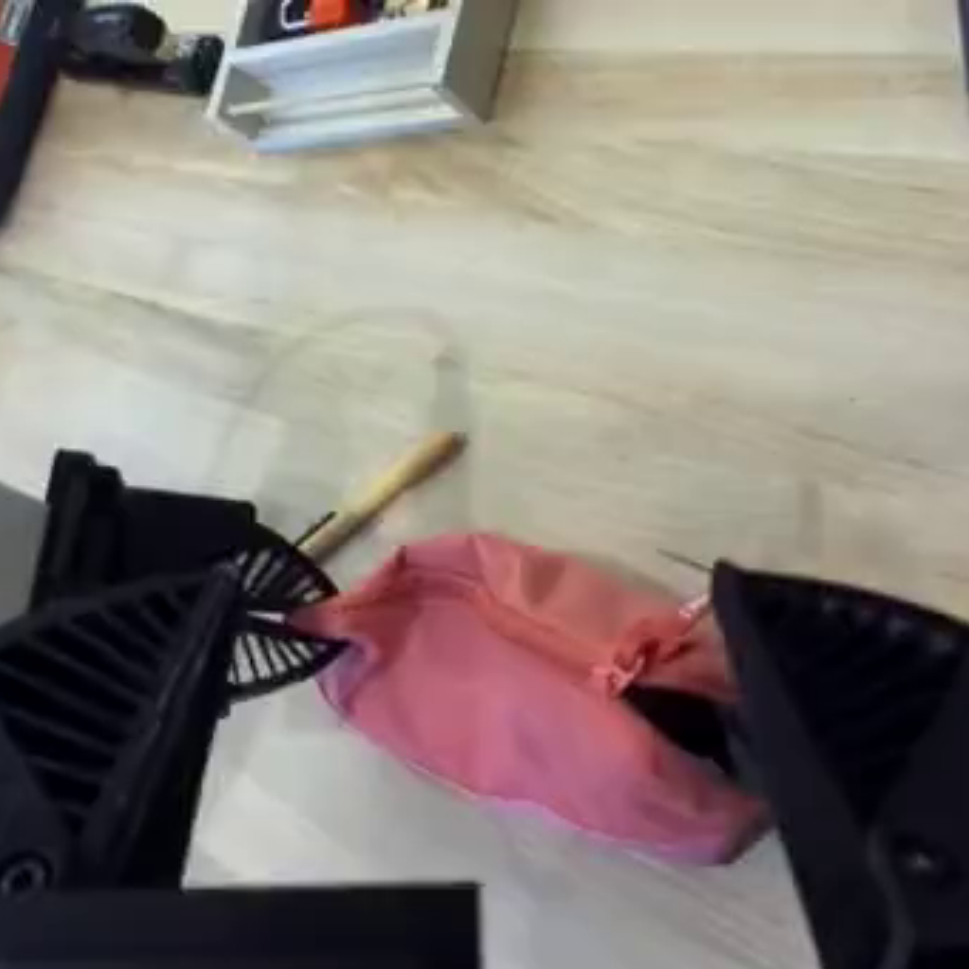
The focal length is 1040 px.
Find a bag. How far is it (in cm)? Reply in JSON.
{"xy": [498, 672], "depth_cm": 39.3}
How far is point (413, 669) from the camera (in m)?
0.42
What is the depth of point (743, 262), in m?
0.45
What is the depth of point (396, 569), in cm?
42.4
